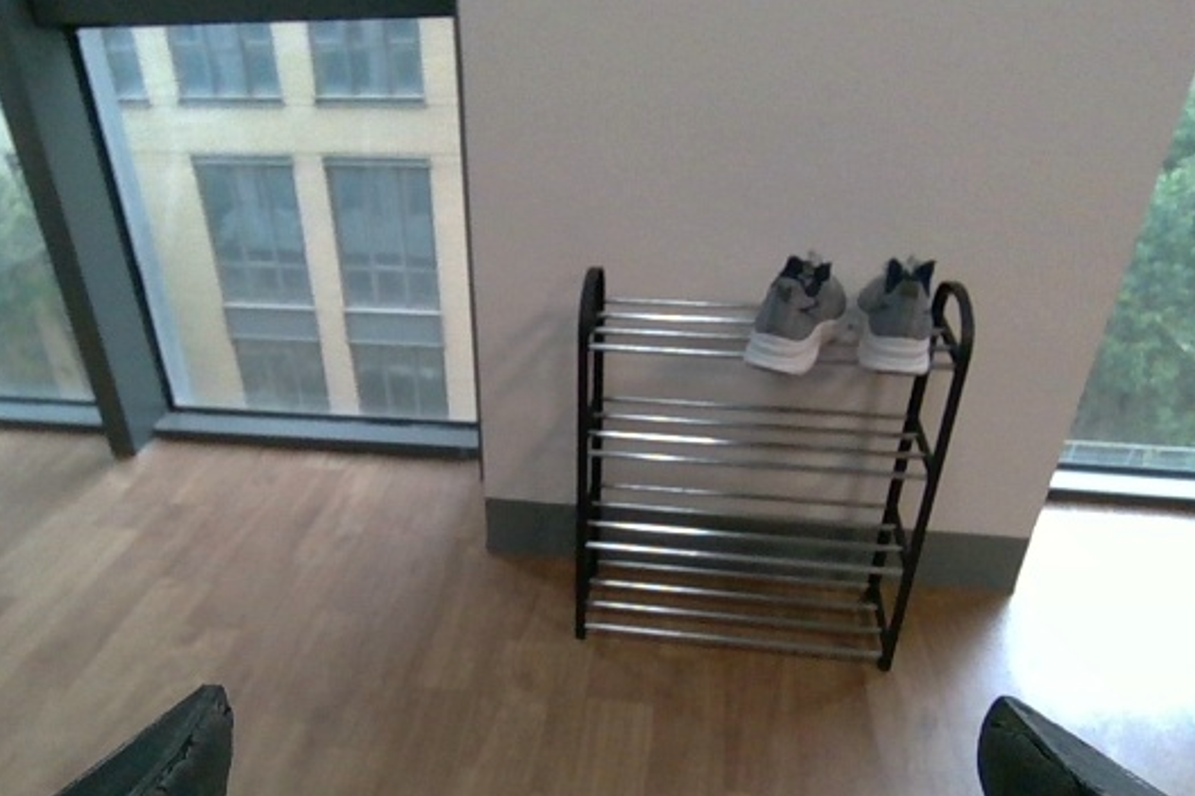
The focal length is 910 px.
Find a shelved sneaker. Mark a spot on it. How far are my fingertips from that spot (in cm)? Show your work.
Where the fingertips would meet: at (604, 719), depth ≈ 10.0 cm
Shelved sneaker: at (801, 307), depth ≈ 107.1 cm
Forward = object depth - fingertip depth = 107.1 - 10.0 = 97.1 cm
Right of the fingertips ≈ 31.0 cm
Down from the fingertips ≈ -27.1 cm
Distance = √(forward² + right² + down²) = √(97.1² + 31.0² + (-27.1)²) = 105.5 cm
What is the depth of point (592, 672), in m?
1.259
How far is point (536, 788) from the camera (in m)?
1.093
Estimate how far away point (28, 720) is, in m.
1.223
